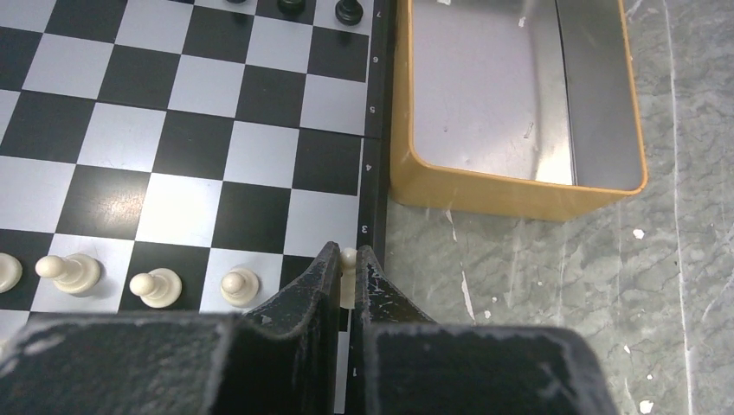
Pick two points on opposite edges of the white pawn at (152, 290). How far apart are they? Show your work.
True span ≈ 1.9 cm
Edges: (135, 295), (181, 282)
Span in the image = sqrt((181 - 135)^2 + (295 - 282)^2) = 48 px
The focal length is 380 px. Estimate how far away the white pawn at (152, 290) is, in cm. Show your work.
Depth = focal length * true span / span in the image = 380 * 1.9 / 48 = 15.0 cm
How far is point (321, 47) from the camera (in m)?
0.203
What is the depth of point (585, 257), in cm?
21.1
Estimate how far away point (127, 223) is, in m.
0.160
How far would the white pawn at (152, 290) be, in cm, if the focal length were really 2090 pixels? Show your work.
Depth = focal length * true span / span in the image = 2090 * 1.9 / 48 = 82.7 cm
